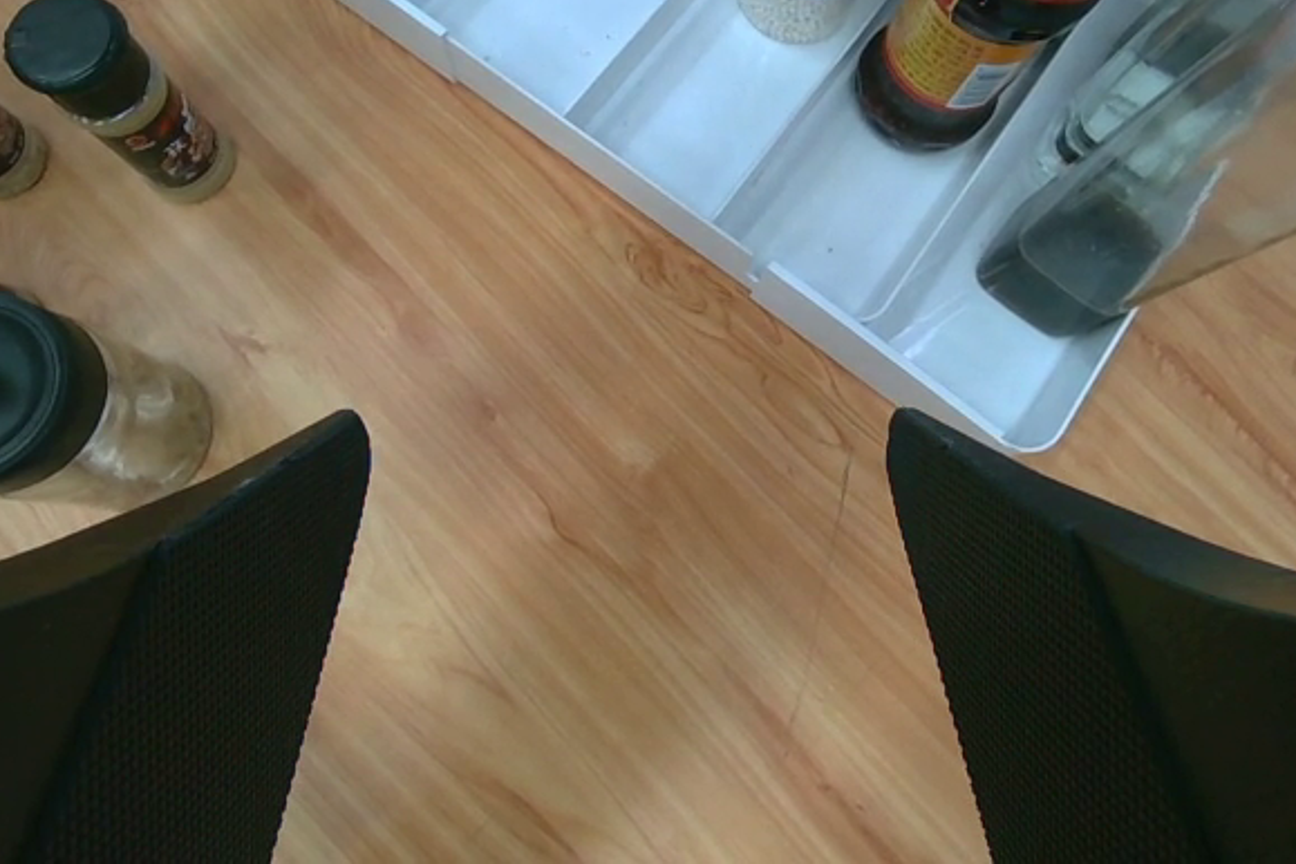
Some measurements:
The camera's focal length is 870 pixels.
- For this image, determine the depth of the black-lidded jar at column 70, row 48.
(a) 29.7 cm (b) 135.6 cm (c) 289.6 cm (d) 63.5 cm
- a
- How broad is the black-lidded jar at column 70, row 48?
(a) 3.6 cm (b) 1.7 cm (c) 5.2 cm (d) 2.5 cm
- a
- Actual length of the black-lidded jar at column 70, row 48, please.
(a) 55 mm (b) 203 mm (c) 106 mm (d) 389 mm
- c
